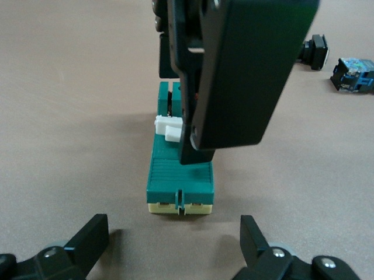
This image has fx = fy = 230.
How far must the end effector travel sideways and vertically to aim directly at the switch at column 180, row 175 (cm)? Format: JSON Use signs: + is right and down.
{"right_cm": 0.5, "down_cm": -4.2}

Guess how far the switch at column 180, row 175 is from the lens. I need it in cm. Format: JSON
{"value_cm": 15.0}

